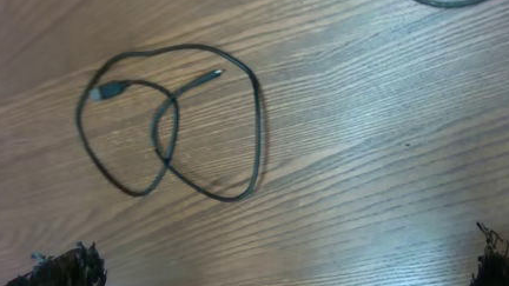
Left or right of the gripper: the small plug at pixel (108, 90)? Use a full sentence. The small plug at pixel (108, 90) is positioned to the gripper's left.
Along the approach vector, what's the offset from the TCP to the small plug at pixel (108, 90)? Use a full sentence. The approach-axis offset between the TCP and the small plug at pixel (108, 90) is 13.0 inches.
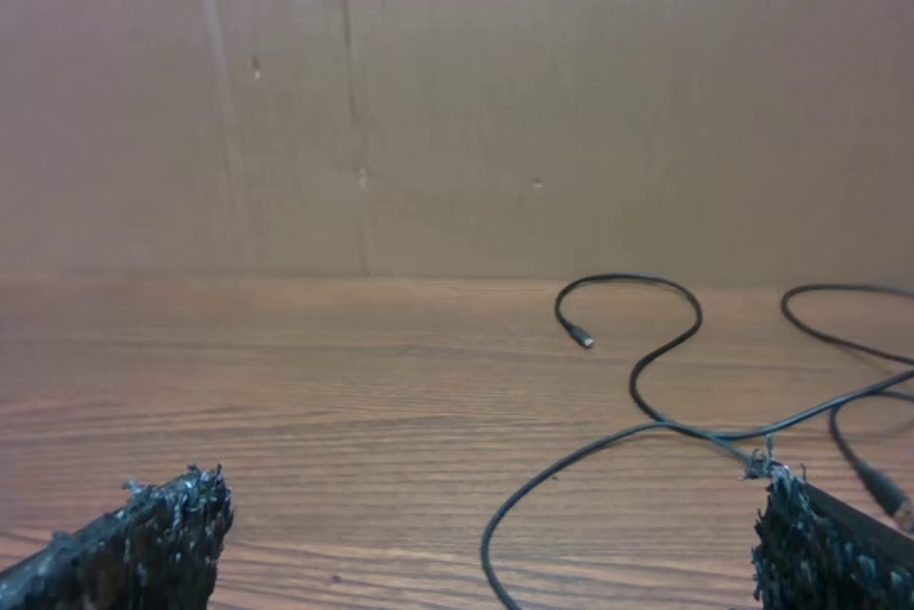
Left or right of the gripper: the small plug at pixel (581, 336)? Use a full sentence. The small plug at pixel (581, 336) is positioned to the gripper's right.
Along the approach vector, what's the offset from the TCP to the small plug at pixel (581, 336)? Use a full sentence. The approach-axis offset between the TCP and the small plug at pixel (581, 336) is 15.0 inches.
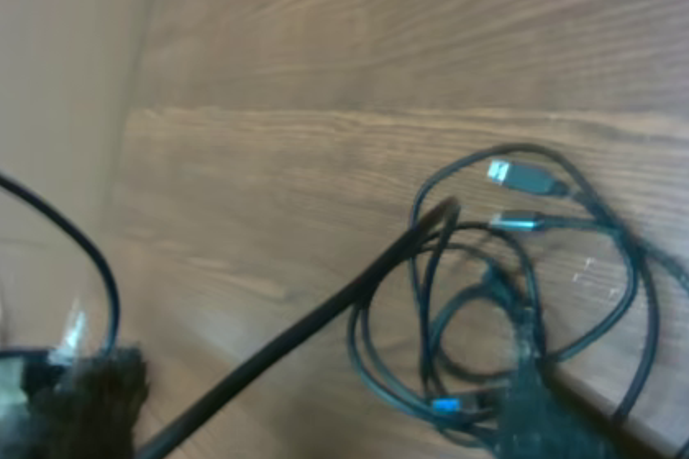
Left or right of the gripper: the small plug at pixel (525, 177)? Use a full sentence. The small plug at pixel (525, 177) is positioned to the gripper's right.
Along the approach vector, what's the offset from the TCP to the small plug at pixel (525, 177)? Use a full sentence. The approach-axis offset between the TCP and the small plug at pixel (525, 177) is 8.8 inches.
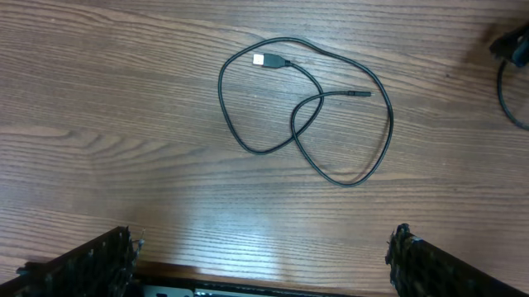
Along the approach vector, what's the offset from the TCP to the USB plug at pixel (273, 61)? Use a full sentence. The approach-axis offset between the TCP and the USB plug at pixel (273, 61) is 11.3 inches.
